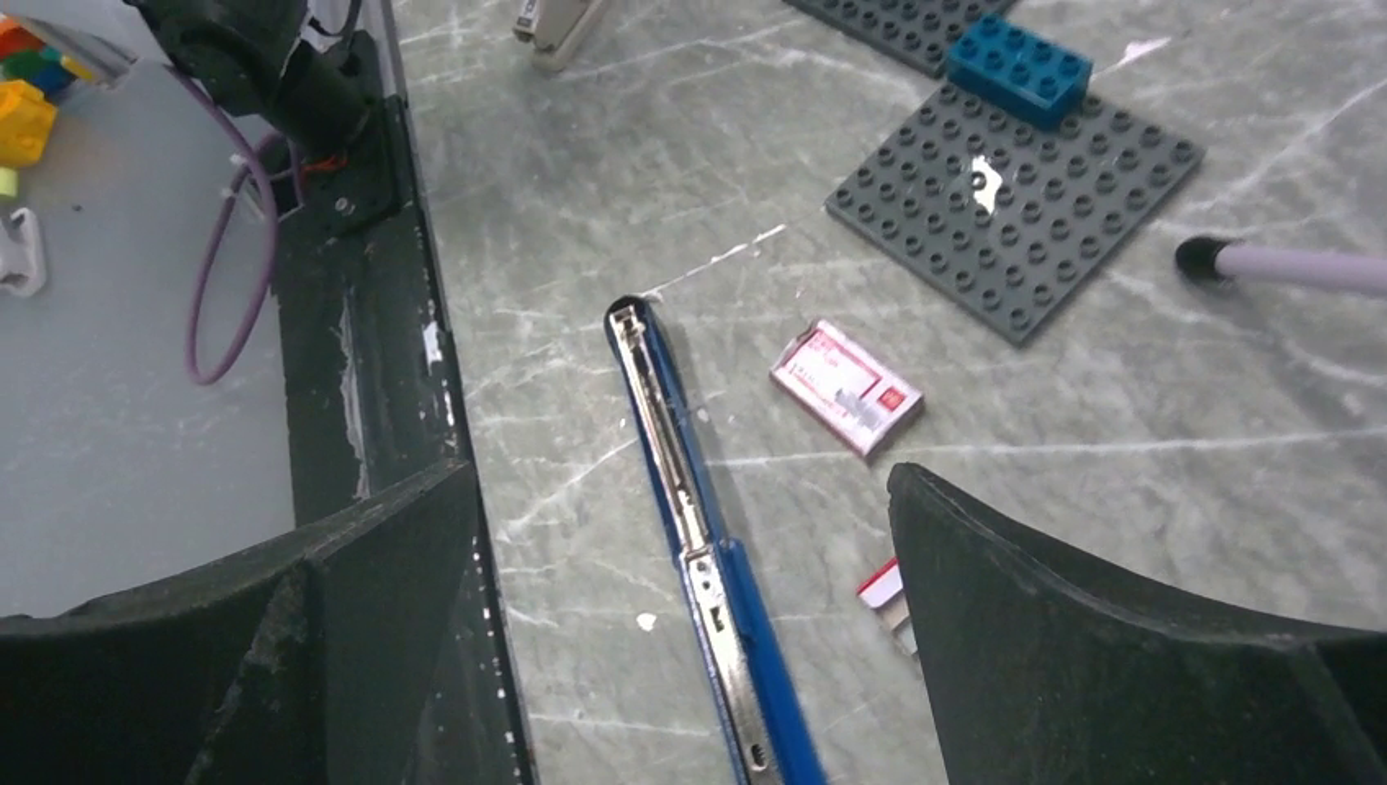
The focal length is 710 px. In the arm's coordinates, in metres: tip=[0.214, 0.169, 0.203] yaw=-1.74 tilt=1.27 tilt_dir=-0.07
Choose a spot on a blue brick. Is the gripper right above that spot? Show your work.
Blue brick: at (1008, 66)
Going straight down, the gripper lands at: (830, 584)
Offset right in the image ≈ 0.110 m
Offset up in the image ≈ 0.245 m
Image right, in the arm's axes = (cos(yaw), sin(yaw)) = (cos(-1.74), sin(-1.74)) = (-0.168, -0.986)
Image up, in the arm's axes = (-sin(yaw), cos(yaw)) = (0.986, -0.168)
Move = offset right × image right + offset up × image up = 0.110 × (-0.168, -0.986) + 0.245 × (0.986, -0.168) = (0.223, -0.150) m
New position = tip + move = (0.214, 0.169) + (0.223, -0.150) = (0.437, 0.019) m
Distance to move = √(0.223² + (-0.150)²) = 0.269 m
Lined up (within 0.02 m)? 0.269 ≥ 0.02, so no
